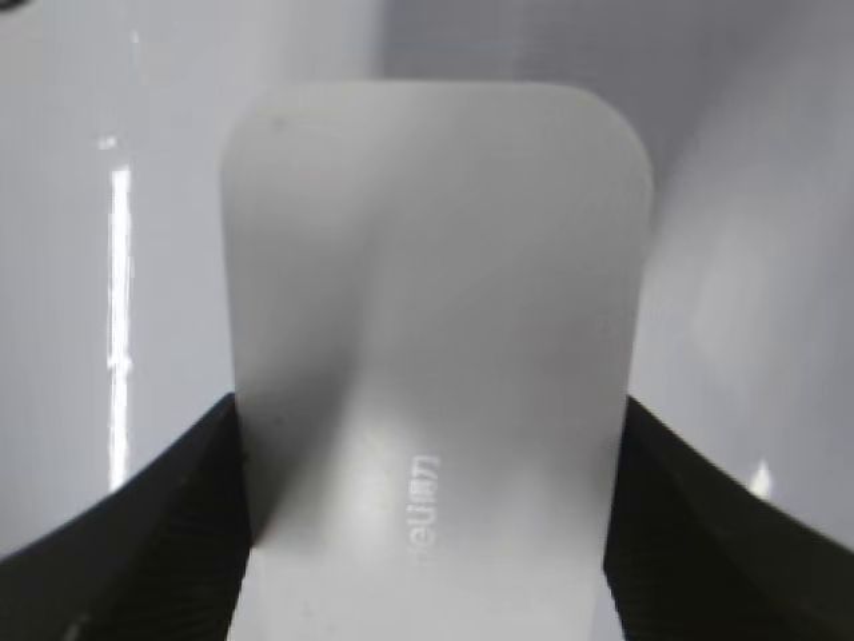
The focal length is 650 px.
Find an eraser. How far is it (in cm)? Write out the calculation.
Location: (434, 295)
Opposite edges: (234, 360), (629, 360)
Size in pixels = 629 - 234 = 395 px
Real size ≈ 5.7 cm
Distance from the camera = focal length × real size / size in pixels = 650 × 5.7 / 395 = 9.4 cm
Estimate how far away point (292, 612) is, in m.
0.109
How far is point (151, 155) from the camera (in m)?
0.176
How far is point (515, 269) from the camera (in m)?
0.088
